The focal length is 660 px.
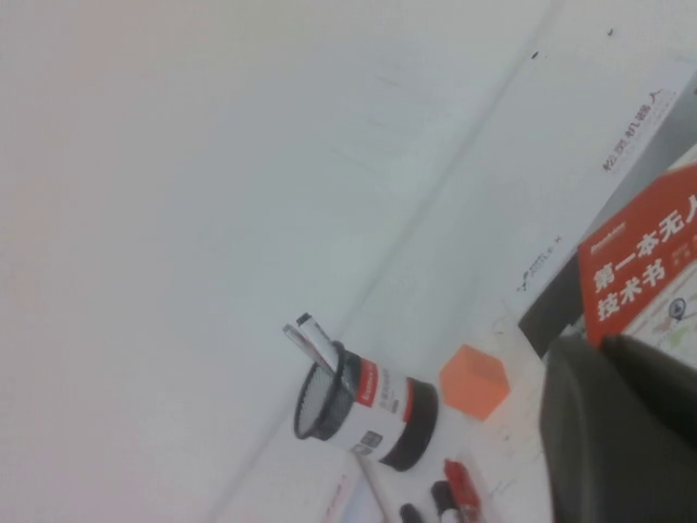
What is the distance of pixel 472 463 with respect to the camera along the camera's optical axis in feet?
1.645

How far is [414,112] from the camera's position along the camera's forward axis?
82.7cm

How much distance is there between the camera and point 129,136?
0.837 metres

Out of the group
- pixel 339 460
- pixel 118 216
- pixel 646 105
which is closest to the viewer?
pixel 646 105

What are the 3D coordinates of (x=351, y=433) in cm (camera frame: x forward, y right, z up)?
(56.6, 1.0, -14.1)

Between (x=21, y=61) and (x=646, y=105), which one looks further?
(x=21, y=61)

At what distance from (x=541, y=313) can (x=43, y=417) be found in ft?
2.666

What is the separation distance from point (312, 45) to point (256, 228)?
248 mm

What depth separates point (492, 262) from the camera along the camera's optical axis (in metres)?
0.609

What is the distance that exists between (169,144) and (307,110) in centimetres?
18.2

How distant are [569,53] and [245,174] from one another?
41.6 centimetres

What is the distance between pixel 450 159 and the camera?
83.5 cm

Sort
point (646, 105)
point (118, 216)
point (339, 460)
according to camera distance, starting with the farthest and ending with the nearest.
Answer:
point (118, 216) → point (339, 460) → point (646, 105)

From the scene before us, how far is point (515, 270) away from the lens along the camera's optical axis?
0.561 meters

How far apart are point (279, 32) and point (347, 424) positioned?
1.576 feet

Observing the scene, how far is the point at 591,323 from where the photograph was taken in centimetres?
40.8

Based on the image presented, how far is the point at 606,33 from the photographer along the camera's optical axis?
59.0cm

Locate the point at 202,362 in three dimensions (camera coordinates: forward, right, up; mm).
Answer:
(979, -204, -139)

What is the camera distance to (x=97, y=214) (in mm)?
877

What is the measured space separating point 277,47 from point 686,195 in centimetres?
54.9

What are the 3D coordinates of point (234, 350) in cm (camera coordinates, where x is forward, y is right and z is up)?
(97.3, -15.5, -12.1)

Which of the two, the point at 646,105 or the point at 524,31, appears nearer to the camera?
the point at 646,105

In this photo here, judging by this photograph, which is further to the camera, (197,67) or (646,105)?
(197,67)
